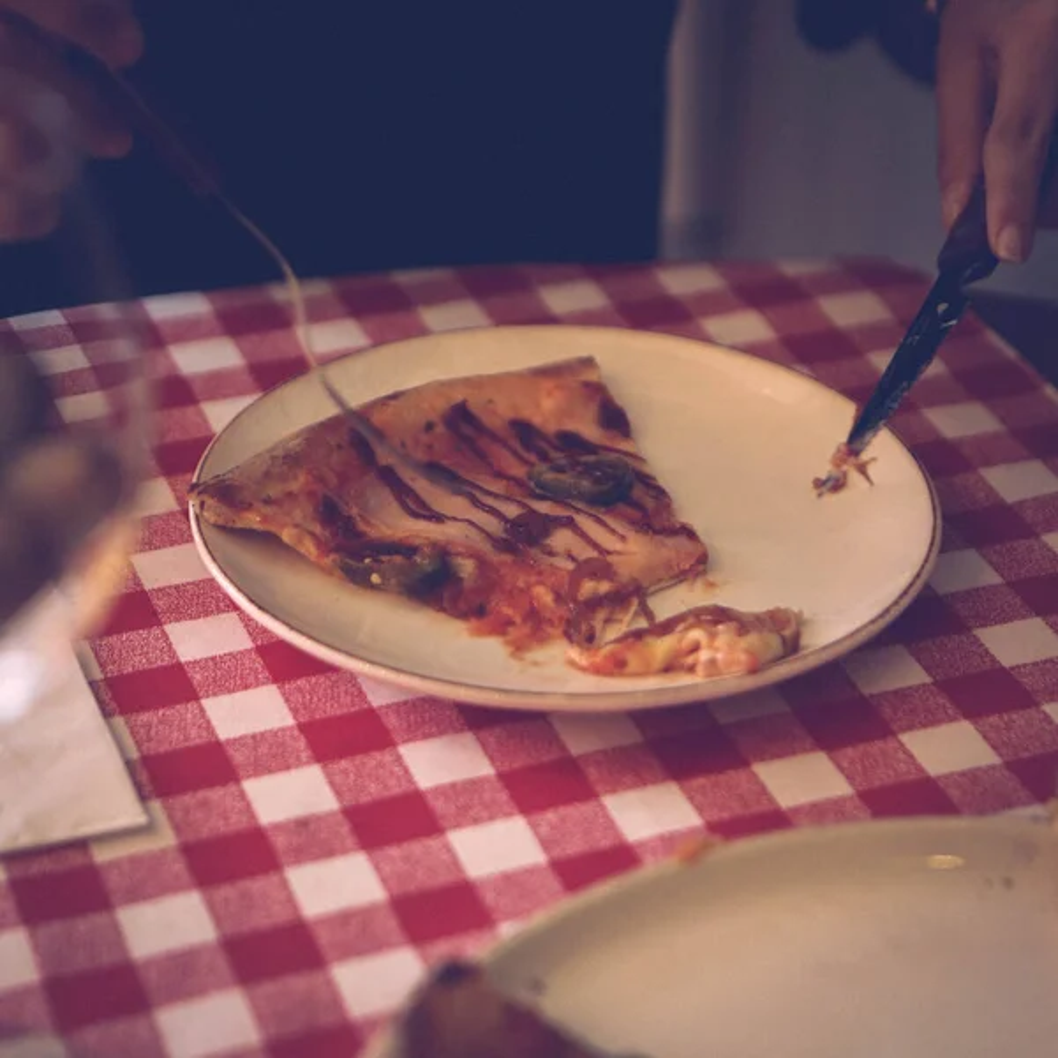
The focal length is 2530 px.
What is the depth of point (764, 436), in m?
0.979
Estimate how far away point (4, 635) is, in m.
0.688
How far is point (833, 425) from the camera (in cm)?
98.4
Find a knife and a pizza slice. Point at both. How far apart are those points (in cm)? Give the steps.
Knife: pixel (923, 334), depth: about 96.6 cm
Pizza slice: pixel (501, 517), depth: about 91.9 cm
Gap in the image plane: about 17.5 cm
Depth gap = 96.6 - 91.9 = 4.7 cm
Straight-line distance = sqrt(gap in the image plane^2 + depth gap^2) = sqrt(17.5^2 + 4.7^2) = 18.1 cm
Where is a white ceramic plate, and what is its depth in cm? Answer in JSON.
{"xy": [695, 454], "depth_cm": 97.1}
